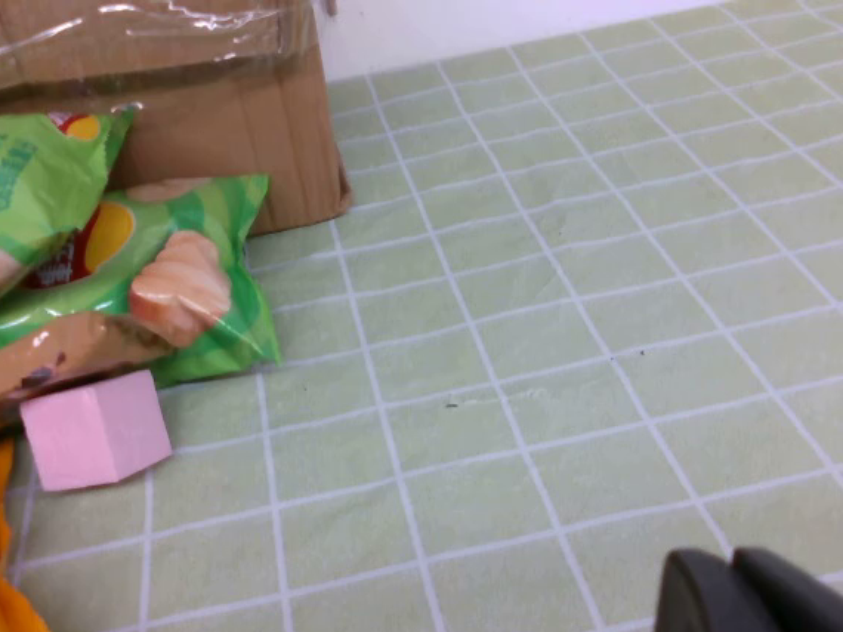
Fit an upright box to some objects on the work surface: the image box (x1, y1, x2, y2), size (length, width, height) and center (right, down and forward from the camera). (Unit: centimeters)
1. pink cube: [21, 370, 172, 491], [5.1, 3.0, 4.8], [-11.9, 4.9, 33.0] cm

